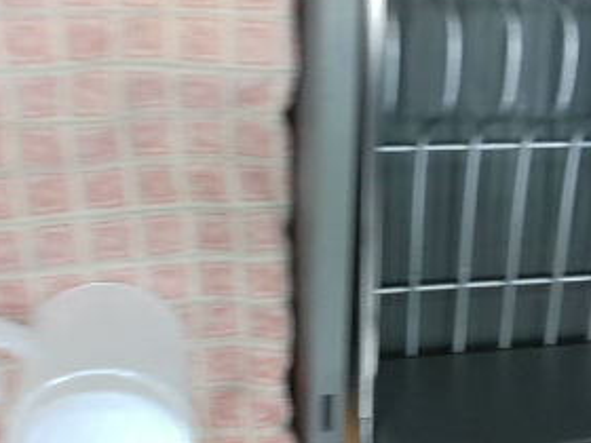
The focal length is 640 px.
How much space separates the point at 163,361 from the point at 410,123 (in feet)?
0.62

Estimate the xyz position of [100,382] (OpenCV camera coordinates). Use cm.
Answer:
(-6.6, 5.5, 22.1)

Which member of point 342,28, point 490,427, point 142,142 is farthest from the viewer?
point 490,427

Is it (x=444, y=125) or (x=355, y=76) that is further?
(x=444, y=125)

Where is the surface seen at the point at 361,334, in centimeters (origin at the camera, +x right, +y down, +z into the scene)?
(3.0, 5.2, 29.5)

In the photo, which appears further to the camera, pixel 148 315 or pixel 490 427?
pixel 490 427

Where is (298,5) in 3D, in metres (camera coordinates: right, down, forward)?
(0.001, -0.087, 0.261)

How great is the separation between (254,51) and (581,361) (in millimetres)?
267

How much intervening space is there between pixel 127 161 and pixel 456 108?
18.4cm

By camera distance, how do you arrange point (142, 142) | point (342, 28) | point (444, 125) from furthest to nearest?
point (444, 125), point (142, 142), point (342, 28)

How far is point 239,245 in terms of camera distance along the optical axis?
0.29 metres

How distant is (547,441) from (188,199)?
0.20 meters

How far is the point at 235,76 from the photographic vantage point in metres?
0.27

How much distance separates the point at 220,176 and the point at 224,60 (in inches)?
1.97

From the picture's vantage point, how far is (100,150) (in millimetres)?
273

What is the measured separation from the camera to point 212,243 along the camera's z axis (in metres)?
0.29

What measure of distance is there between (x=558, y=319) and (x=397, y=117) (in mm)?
170

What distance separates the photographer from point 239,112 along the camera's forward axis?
0.28m

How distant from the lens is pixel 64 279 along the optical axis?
0.928 ft

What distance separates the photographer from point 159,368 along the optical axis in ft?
0.80

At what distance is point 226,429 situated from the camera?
1.013 ft

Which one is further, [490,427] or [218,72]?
[490,427]

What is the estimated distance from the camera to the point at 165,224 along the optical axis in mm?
286
